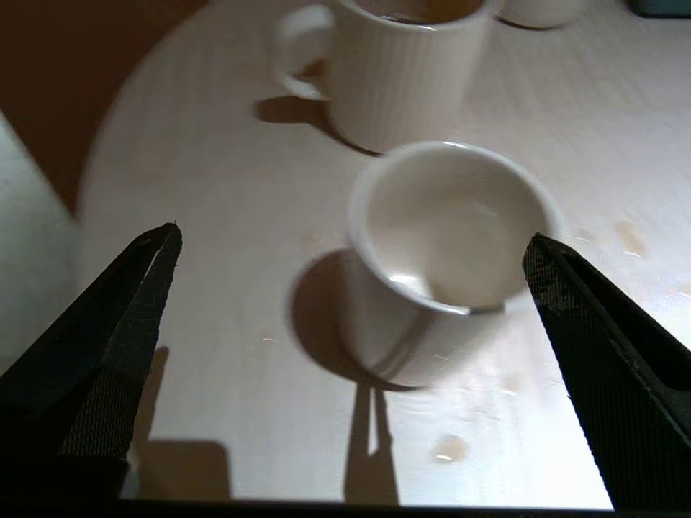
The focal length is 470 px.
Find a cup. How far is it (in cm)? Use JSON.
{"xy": [448, 244], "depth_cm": 25.9}
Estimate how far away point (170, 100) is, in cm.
37.6
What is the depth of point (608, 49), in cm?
42.8
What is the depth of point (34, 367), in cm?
7.5
